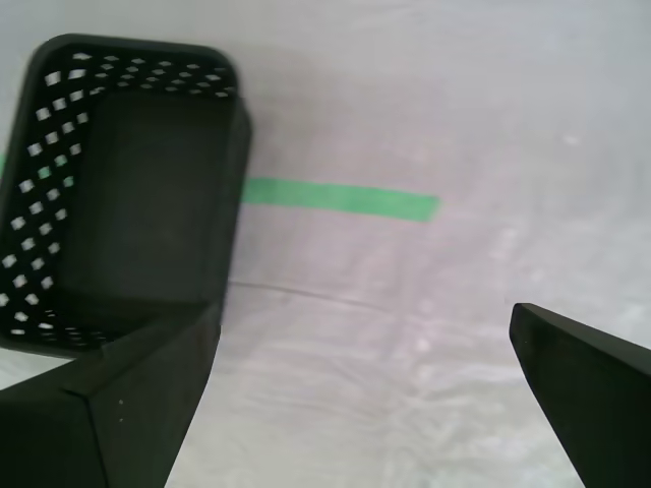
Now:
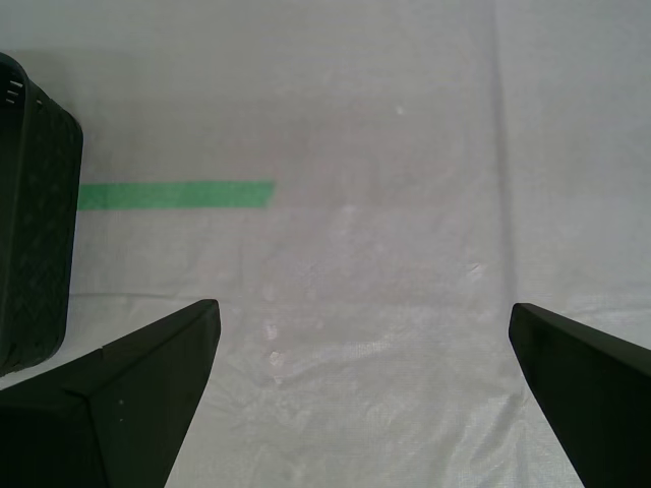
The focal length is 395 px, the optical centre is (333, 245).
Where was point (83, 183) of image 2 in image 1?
[251, 176]
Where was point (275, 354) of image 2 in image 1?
[424, 366]
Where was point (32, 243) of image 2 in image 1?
[222, 231]
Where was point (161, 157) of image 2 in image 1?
[329, 159]
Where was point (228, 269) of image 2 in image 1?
[386, 278]
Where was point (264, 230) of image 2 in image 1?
[425, 244]
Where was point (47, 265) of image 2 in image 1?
[225, 253]
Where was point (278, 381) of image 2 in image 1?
[424, 393]
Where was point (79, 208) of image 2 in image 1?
[245, 201]
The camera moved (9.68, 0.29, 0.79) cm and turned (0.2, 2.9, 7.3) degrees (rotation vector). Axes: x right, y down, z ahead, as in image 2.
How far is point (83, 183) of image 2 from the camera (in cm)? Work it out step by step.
Same point in image 1: (251, 176)
Lens distortion: small
Without the rotation = (251, 176) rotated by (-0.2, -2.9, -7.3) degrees = (222, 189)
Shift in x = 222 - 83 = 139 px
Pixels from centre = 222 - 333 = -111 px
Depth = (focal length * move right - pixels from centre * move ahead) / shift = (395 * 9.68 - (-111) * 0.79) / 139 = (3823.6 - (-87.69)) / 139 = 3911.29 / 139 = 28.1 cm
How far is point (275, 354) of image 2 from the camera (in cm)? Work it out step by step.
Same point in image 1: (424, 366)
Lens distortion: small
Without the rotation = (424, 366) rotated by (-0.2, -2.9, -7.3) degrees = (418, 355)
Shift in x = 418 - 275 = 143 px
Pixels from centre = 418 - 333 = 85 px
Depth = (focal length * move right - pixels from centre * move ahead) / shift = (395 * 9.68 - 85 * 0.79) / 143 = (3823.6 - 67.15) / 143 = 3756.45 / 143 = 26.3 cm
